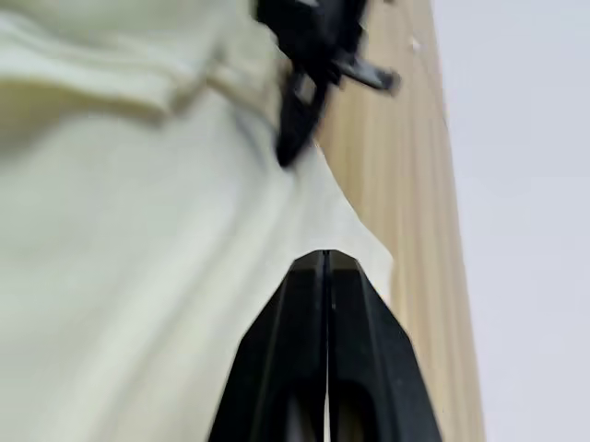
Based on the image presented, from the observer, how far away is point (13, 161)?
4.43 inches

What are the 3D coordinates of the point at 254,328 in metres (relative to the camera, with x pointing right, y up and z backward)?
(-0.011, -0.021, -0.064)

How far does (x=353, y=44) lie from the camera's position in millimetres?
211

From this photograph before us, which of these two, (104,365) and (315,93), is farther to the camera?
(315,93)

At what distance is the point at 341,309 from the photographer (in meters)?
0.07

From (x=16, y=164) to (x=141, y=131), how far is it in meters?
0.06

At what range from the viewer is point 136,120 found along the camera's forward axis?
156 mm

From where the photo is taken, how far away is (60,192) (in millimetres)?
124

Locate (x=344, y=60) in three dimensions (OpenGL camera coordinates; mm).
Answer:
(31, 131, -209)

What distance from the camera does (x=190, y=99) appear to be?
186 millimetres

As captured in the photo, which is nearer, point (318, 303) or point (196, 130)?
point (318, 303)

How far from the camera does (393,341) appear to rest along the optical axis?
6.1 cm

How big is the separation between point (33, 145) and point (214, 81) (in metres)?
0.13

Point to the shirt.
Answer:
[137, 276]

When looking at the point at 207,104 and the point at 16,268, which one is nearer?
the point at 16,268

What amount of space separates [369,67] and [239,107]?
0.10m

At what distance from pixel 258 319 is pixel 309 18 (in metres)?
0.18

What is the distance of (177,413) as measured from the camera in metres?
0.15
